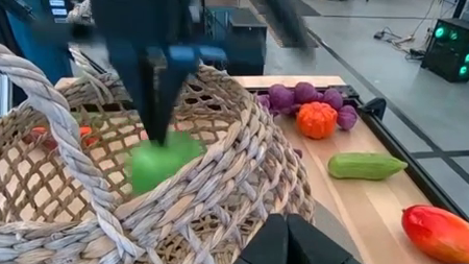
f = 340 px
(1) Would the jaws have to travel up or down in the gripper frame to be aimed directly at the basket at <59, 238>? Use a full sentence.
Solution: To aim directly at the basket at <59, 238>, the end effector must shift, in its own frame, down.
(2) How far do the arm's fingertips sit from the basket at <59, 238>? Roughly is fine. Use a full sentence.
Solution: From the end effector fingertips to the basket at <59, 238> it is 6 in.
